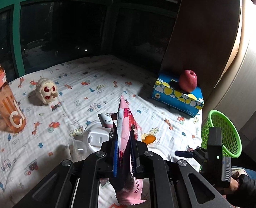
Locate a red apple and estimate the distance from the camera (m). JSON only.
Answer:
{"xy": [188, 81], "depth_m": 0.366}

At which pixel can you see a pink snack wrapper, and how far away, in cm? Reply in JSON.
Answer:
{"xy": [124, 132], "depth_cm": 11.3}

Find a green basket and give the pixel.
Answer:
(223, 134)

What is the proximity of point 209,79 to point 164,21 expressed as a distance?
42.4 cm

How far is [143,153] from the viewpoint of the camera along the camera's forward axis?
0.08 metres

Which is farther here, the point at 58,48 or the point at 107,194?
the point at 58,48

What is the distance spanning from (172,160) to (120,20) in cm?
86.9

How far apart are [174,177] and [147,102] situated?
1.272ft

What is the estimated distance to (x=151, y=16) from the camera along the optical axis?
52.7cm

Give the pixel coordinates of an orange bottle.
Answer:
[4, 102]

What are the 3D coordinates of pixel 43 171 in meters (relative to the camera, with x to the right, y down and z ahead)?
(-0.202, 0.164, 0.171)

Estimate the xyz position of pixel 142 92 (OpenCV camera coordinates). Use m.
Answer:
(0.065, -0.049, 0.489)

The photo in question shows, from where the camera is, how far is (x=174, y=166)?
0.225 feet

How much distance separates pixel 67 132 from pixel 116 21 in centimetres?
79.1

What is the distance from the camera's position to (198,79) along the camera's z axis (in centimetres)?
46.6

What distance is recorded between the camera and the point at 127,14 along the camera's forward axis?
581 mm

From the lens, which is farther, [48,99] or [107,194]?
[48,99]

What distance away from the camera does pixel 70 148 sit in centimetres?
20.8

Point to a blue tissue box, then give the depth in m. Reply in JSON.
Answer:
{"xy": [176, 98], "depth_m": 0.407}

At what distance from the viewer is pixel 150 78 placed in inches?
24.33

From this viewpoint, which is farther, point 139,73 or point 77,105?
point 139,73

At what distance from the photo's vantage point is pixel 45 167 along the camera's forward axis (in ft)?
0.59
